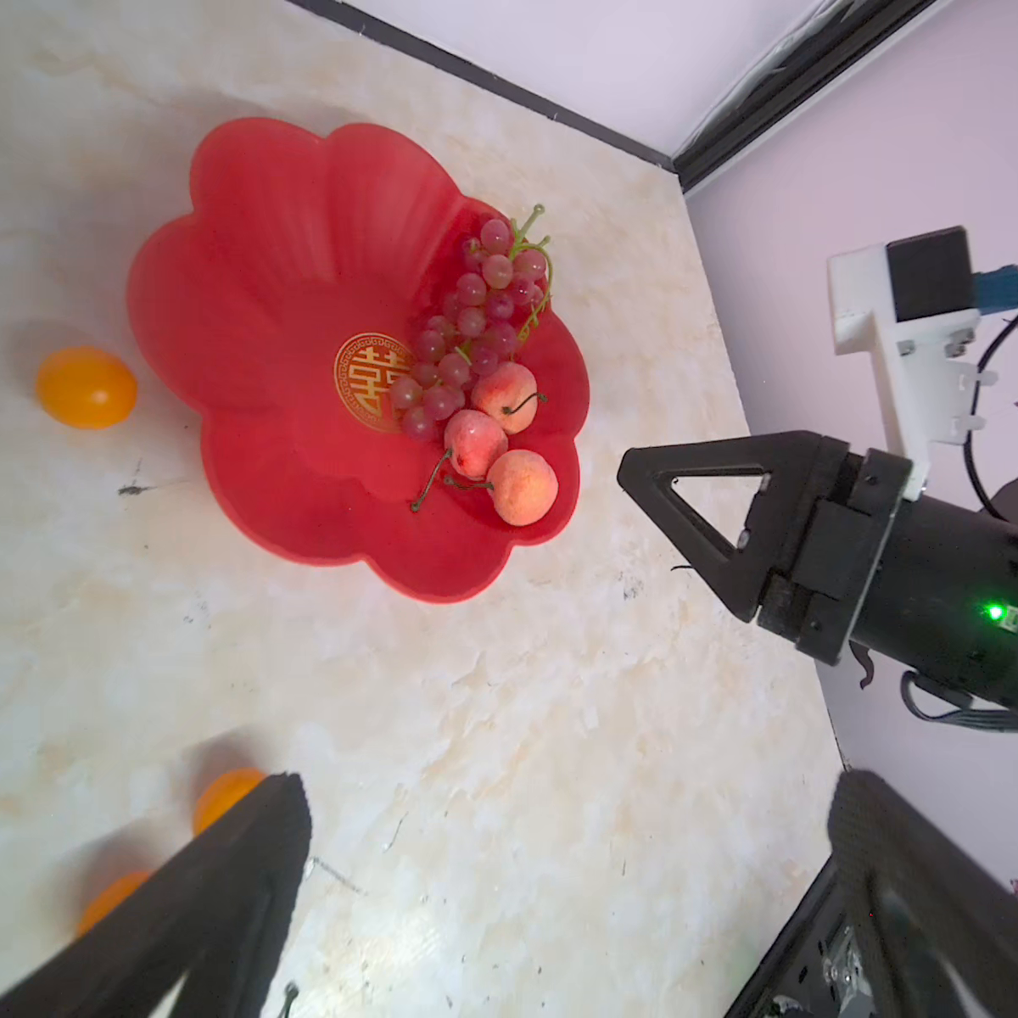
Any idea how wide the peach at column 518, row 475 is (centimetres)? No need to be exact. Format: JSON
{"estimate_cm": 4}

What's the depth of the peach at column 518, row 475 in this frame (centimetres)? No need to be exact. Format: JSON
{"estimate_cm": 33}

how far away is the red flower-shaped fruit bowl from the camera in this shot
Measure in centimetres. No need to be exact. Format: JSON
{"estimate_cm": 32}

